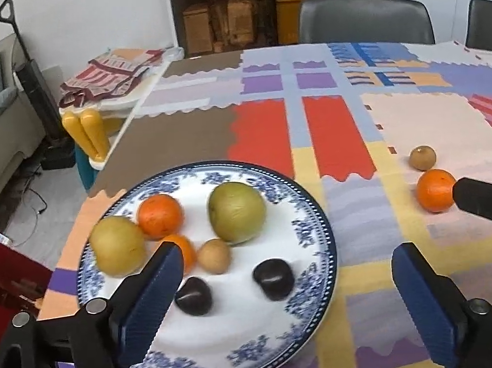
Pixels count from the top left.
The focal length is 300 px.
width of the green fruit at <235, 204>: 1.7 in
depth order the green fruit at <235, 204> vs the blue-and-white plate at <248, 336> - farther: the green fruit
